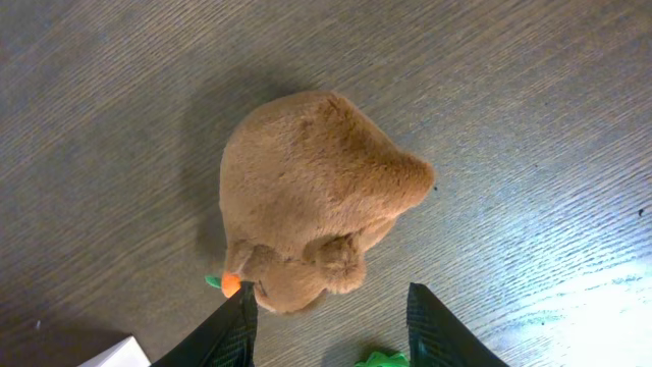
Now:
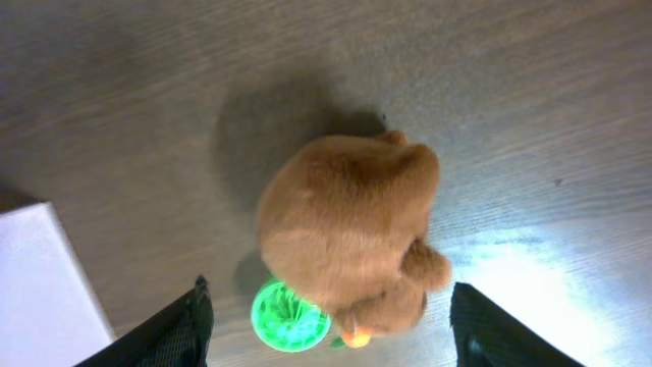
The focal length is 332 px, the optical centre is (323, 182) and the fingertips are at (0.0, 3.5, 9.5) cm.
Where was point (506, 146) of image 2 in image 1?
[571, 189]
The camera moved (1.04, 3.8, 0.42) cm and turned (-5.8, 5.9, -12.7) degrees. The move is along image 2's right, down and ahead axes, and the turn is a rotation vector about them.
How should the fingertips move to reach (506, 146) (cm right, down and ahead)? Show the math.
Same point in image 1: (571, 189)
Lens distortion: small
Without the rotation = (571, 189) rotated by (5.8, -5.9, 12.7) degrees = (517, 203)
Disparity in y = 203 − 146 = 57 px
Pixels from centre = 203 − 182 = 21 px
Depth = (focal length × move down − pixels from centre × move ahead) / disparity = (332 × 3.8 − 21 × 0.42) / 57 = (1261.6 − 8.82) / 57 = 1252.78 / 57 = 22.0 cm
Right of the camera = (x − centre x) × depth / focal length = (506 − 323) × 22.0 / 332 = 12.1 cm
Down from the camera = (y − centre y) × depth / focal length = (146 − 182) × 22.0 / 332 = -2.4 cm
From the fingertips = (right, down, depth) − fingertips = (12.1, -2.4, 22.0) − (0.0, 3.5, 9.5) = (12.1, -5.9, 12.5) cm
Between the fingers? no
